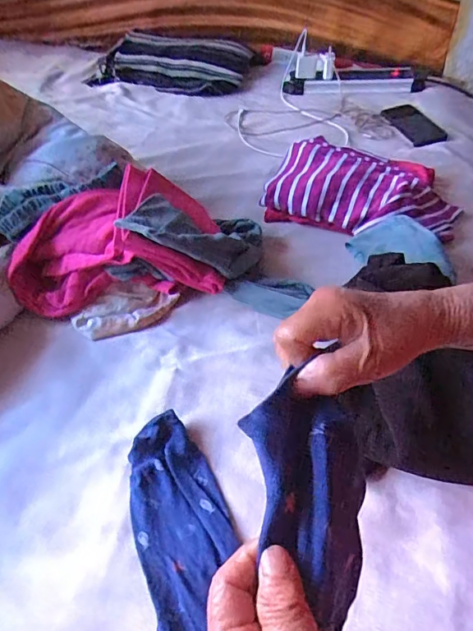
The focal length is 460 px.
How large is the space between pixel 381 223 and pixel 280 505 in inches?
22.18

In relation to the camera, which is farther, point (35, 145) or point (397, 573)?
point (35, 145)

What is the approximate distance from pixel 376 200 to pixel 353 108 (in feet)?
1.438

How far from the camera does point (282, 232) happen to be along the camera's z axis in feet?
2.564

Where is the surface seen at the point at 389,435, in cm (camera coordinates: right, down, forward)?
(15.3, 11.9, 45.9)

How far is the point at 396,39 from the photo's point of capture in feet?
3.912

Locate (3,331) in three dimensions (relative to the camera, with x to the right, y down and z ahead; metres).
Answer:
(-0.322, 0.022, 0.636)

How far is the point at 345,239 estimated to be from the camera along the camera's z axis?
74.8 cm

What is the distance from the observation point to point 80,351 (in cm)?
61.4

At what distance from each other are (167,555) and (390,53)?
130.7 centimetres

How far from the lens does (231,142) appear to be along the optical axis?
3.295ft

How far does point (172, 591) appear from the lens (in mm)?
413

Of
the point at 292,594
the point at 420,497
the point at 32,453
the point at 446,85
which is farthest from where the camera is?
the point at 446,85

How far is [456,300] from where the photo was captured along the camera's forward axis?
0.964ft

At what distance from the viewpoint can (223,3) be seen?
1.301 m

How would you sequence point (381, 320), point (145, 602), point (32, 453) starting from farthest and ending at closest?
point (32, 453) > point (145, 602) > point (381, 320)

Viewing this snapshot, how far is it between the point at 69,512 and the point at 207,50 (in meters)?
1.160

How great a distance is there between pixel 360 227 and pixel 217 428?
0.397 meters

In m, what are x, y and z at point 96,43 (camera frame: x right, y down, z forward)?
(-0.448, -0.870, 1.472)

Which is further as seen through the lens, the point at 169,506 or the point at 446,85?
the point at 446,85

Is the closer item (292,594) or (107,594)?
(292,594)

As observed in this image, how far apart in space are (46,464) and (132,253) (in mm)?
274

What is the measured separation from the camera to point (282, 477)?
9.75 inches
